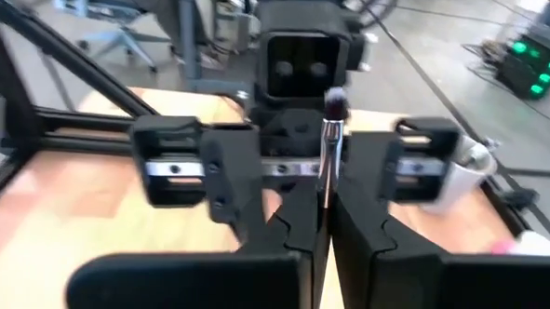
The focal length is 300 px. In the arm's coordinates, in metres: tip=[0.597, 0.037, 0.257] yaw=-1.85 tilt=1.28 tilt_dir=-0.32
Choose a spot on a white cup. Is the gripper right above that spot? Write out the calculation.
White cup: at (463, 179)
Going straight down, the gripper lands at: (325, 190)
Error right in the picture ≈ 0.242 m
Error up in the picture ≈ 0.213 m
Picture right, in the arm's axes = (cos(yaw), sin(yaw)) = (cos(-1.85), sin(-1.85)) = (-0.276, -0.961)
Picture up, in the arm's axes = (-sin(yaw), cos(yaw)) = (0.961, -0.276)
Move = error right × picture right + error up × picture up = 0.242 × (-0.276, -0.961) + 0.213 × (0.961, -0.276) = (0.138, -0.291) m
Goal = tip + move = (0.597, 0.037) + (0.138, -0.291) = (0.735, -0.254) m
Length of the move = √(0.138² + (-0.291)²) = 0.322 m
Lined up (within 0.02 m)? 0.322 ≥ 0.02, so no
